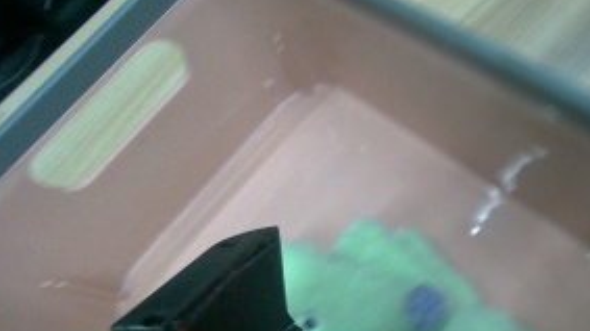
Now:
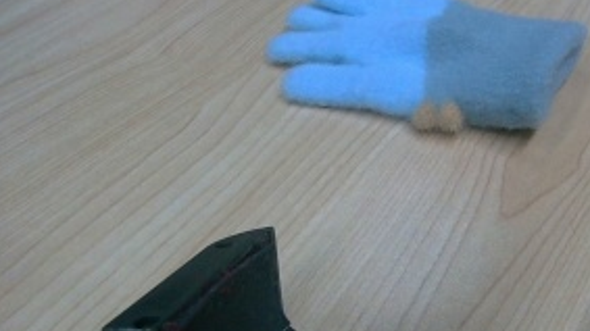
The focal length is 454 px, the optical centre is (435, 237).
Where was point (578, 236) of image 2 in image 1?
out of view
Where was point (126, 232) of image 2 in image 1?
out of view
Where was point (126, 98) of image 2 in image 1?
out of view
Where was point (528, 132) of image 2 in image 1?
out of view
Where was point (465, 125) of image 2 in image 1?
out of view
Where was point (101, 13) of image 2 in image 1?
out of view
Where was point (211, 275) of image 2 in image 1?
on the gripper
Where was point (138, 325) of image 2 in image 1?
on the gripper
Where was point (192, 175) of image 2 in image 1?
out of view
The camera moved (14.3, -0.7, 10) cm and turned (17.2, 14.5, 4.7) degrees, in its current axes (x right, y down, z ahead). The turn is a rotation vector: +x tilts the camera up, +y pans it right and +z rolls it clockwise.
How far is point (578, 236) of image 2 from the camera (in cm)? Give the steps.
Match in image 1: out of view, so can't triangulate
Depth by eye ≈ 13.8 cm
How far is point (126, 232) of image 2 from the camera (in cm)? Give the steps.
Match in image 1: out of view, so can't triangulate
Depth by eye ≈ 14.7 cm
